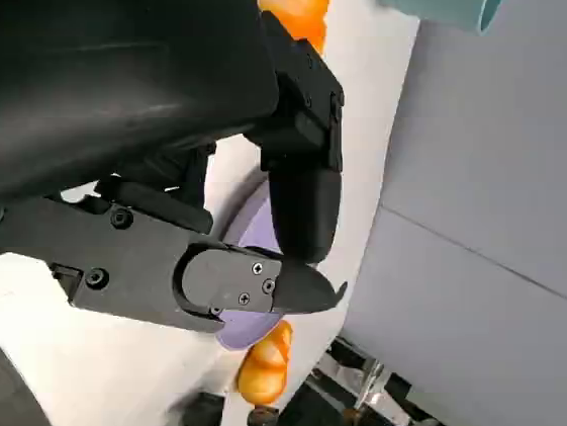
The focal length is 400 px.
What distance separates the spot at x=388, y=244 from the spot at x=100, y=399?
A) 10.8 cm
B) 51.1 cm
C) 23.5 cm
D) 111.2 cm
B) 51.1 cm

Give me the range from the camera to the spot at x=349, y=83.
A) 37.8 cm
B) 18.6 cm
A) 37.8 cm

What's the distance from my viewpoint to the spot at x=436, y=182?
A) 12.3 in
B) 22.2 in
B) 22.2 in

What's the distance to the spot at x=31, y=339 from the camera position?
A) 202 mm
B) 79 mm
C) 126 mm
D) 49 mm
A) 202 mm

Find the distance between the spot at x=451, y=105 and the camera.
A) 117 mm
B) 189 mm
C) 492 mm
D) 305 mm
C) 492 mm

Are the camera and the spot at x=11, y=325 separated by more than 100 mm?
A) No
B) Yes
B) Yes

